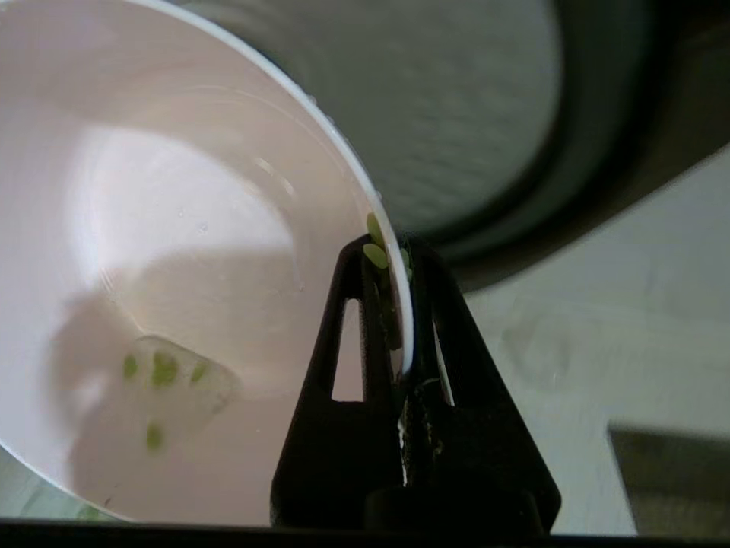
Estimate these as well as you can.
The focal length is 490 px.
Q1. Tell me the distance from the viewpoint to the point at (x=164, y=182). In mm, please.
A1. The point at (x=164, y=182) sits about 170 millimeters away.

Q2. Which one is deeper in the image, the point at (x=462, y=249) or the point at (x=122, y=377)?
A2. The more distant is the point at (x=462, y=249).

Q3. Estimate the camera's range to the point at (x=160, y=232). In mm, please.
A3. About 179 millimeters.

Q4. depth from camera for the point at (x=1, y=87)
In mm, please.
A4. Close to 134 millimeters.

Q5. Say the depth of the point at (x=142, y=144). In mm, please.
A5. Maybe 164 millimeters.

